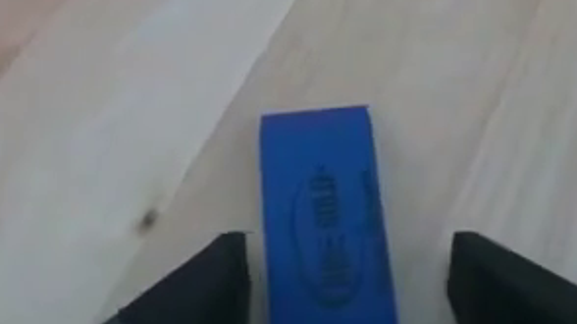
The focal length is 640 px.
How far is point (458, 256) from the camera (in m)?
0.10
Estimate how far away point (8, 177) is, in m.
0.11
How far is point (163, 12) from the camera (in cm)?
12.4
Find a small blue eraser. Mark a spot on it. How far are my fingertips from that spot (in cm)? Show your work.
Where the fingertips would meet: pixel (354, 264), depth ≈ 11.0 cm
Small blue eraser: pixel (326, 262), depth ≈ 9.7 cm
Forward = object depth − fingertip depth = 9.7 − 11.0 = -1.3 cm
Right of the fingertips ≈ -0.5 cm
Down from the fingertips ≈ -0.2 cm
Total distance = √(forward² + right² + down²) = √((-1.3)² + (-0.5)² + (-0.2)²) = 1.4 cm
